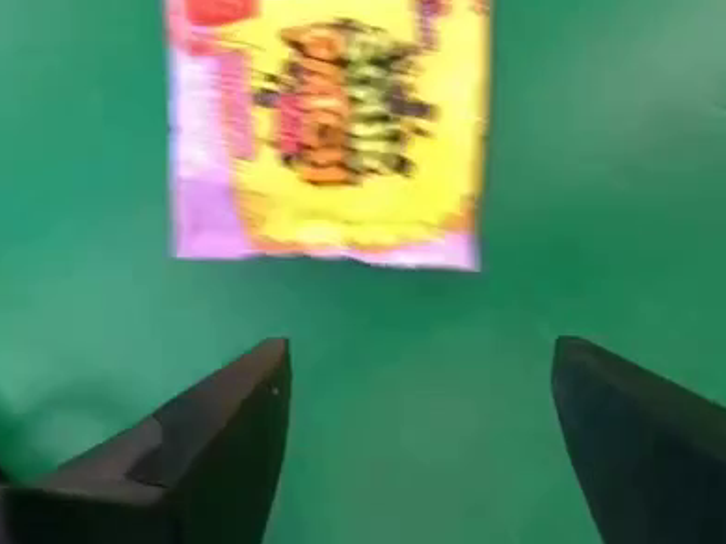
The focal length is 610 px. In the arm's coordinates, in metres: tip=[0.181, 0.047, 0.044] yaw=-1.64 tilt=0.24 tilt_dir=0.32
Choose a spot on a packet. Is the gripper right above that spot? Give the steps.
Packet: at (326, 34)
Spot straight below the gripper: (431, 306)
Gap right in the picture ≈ -0.025 m
Gap up in the picture ≈ 0.067 m
Picture right, in the arm's axes = (cos(yaw), sin(yaw)) = (cos(-1.64), sin(-1.64)) = (-0.069, -0.998)
Picture up, in the arm's axes = (-sin(yaw), cos(yaw)) = (0.998, -0.069)
Move = gap right × picture right + gap up × picture up = -0.025 × (-0.069, -0.998) + 0.067 × (0.998, -0.069) = (0.069, 0.020) m
Goal = tip + move = (0.181, 0.047) + (0.069, 0.020) = (0.250, 0.067) m
Distance to move = √(0.069² + 0.020²) = 0.072 m
Lined up (within 0.02 m)? 0.072 ≥ 0.02, so no
